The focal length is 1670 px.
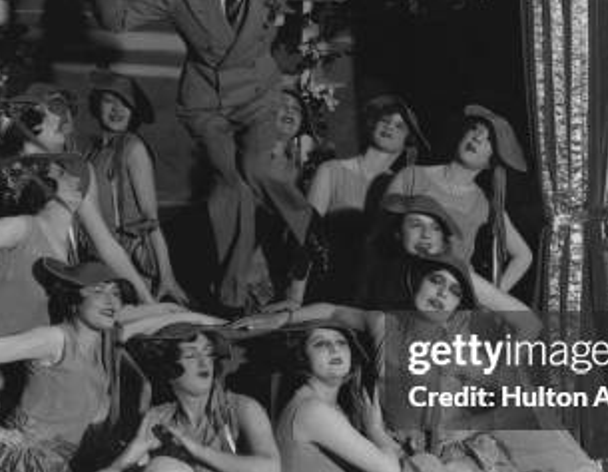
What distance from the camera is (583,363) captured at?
628 cm

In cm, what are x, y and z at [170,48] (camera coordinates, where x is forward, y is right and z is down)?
(812, -65, -91)

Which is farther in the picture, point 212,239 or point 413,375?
point 212,239

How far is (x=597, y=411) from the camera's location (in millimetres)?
6327

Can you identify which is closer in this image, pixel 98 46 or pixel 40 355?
pixel 40 355

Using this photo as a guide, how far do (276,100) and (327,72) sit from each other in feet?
6.81

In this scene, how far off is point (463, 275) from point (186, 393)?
93 centimetres

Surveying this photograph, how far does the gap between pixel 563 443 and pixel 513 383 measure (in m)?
0.24

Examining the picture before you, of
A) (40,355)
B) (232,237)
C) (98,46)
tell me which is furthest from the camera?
(98,46)

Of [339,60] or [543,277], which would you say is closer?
[543,277]

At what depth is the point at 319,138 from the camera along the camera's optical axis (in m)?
7.08

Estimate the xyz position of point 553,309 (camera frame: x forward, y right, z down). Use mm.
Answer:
(6177, 916, 271)

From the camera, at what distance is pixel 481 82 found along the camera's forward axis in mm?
7053

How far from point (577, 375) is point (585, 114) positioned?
975 mm

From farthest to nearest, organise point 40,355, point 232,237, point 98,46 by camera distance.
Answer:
point 98,46 > point 232,237 > point 40,355

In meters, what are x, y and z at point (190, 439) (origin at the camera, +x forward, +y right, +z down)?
(4.59, -0.31, 0.56)

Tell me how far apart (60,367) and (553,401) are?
209 centimetres

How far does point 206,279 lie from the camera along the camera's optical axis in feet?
21.4

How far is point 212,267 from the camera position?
626 cm

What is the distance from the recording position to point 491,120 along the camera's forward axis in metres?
5.82

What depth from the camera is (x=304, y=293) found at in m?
5.81

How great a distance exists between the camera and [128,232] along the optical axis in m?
5.92

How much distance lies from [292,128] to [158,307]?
46.5 inches
